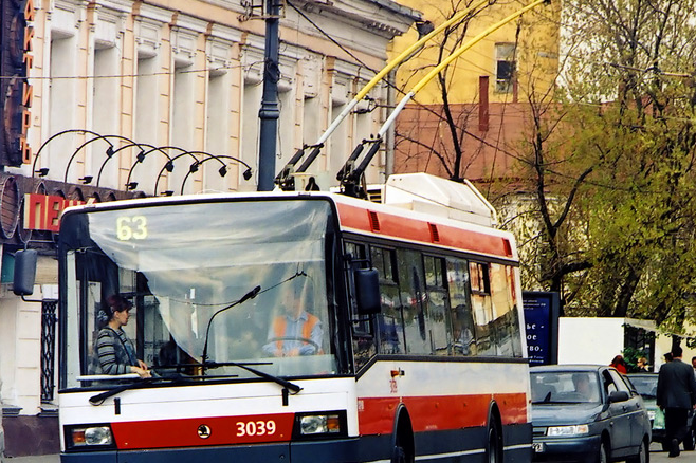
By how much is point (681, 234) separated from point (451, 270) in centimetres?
2471

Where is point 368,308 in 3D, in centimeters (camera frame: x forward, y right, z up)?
(1643, 16, -61)

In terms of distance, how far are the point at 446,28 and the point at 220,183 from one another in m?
9.01

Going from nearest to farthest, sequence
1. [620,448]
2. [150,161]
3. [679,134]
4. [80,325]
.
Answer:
[80,325], [620,448], [150,161], [679,134]

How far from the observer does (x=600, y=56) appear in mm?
44586

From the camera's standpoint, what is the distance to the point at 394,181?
22150mm

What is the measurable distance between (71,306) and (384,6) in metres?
27.9

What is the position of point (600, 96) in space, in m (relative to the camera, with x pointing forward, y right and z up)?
(43.63, 5.28, 2.82)

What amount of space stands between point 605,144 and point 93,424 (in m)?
28.4

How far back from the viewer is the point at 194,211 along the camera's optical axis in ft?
54.8

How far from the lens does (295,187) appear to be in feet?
60.1

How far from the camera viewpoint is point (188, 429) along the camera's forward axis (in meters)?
16.3

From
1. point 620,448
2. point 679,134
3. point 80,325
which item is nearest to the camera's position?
point 80,325

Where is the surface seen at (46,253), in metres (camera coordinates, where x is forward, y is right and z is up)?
(30.79, -4.50, -0.32)

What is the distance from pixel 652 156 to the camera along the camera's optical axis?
43.7m

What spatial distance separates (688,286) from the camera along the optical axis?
4438 centimetres

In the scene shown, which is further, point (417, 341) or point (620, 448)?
point (620, 448)

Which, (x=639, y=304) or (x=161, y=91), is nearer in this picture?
(x=161, y=91)

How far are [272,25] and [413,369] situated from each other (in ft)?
20.6

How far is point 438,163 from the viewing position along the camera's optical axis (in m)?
62.5

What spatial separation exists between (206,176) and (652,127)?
35.4ft

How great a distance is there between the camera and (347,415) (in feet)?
53.3

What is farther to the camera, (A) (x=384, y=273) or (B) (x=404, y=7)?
(B) (x=404, y=7)
